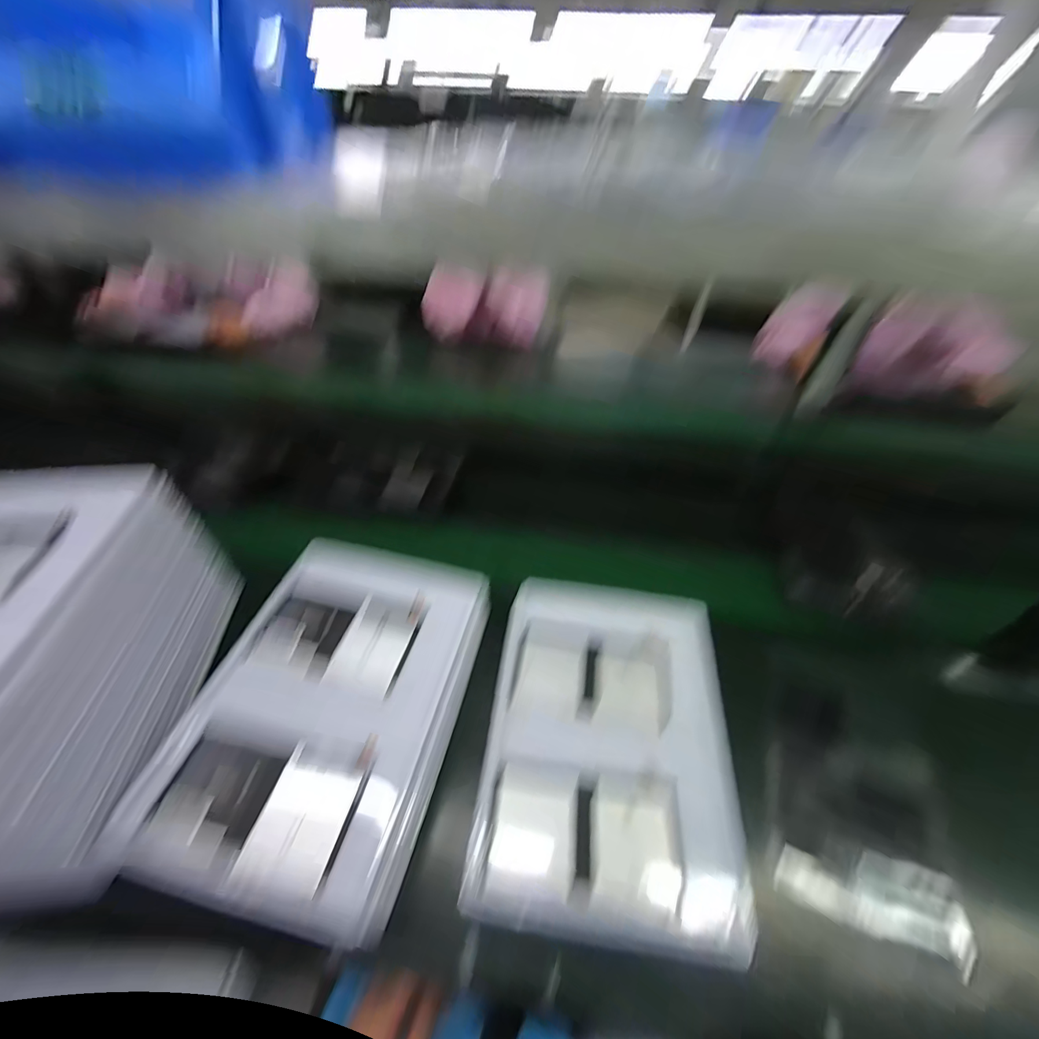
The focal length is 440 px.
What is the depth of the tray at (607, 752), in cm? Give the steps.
Edges: (607, 587), (607, 947)
True span: about 38.6 cm
Apparent span = 947 - 587 = 360 px
Depth = focal length * true span / apparent span = 440 * 38.6 / 360 = 47.2 cm
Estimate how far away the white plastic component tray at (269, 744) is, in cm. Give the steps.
Edges: (353, 544), (230, 916)
True span: about 40.3 cm
Apparent span = sqrt((353 - 230)^2 + (916 - 544)^2) = 392 px
Depth = focal length * true span / apparent span = 440 * 40.3 / 392 = 45.2 cm
